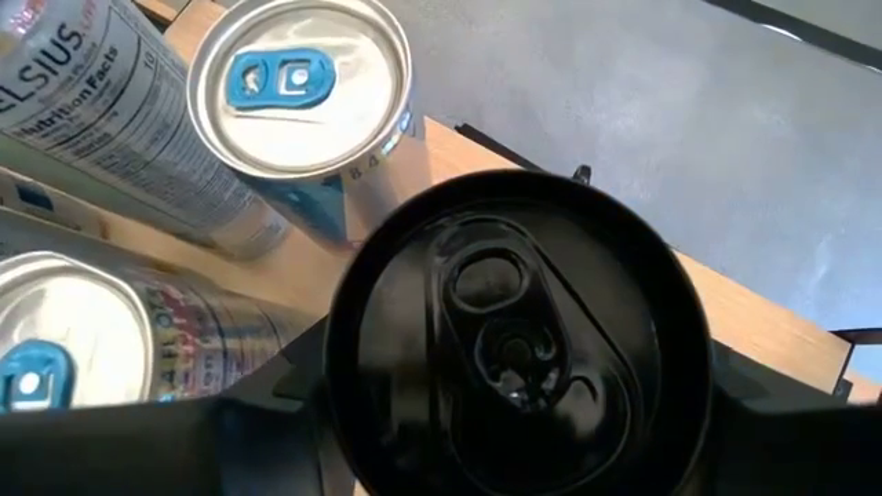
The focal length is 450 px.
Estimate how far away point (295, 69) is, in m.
0.105
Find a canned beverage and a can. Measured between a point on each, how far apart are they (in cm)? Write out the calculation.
Canned beverage: at (308, 119), depth: about 10.2 cm
Can: at (99, 138), depth: about 11.8 cm
Offset across the image: about 6.0 cm
Depth offset = 11.8 - 10.2 = 1.6 cm
Straight-line distance = sqrt(offset across the image^2 + depth offset^2) = sqrt(6.0^2 + 1.6^2) = 6.2 cm
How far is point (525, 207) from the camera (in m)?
0.085
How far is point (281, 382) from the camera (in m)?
0.068
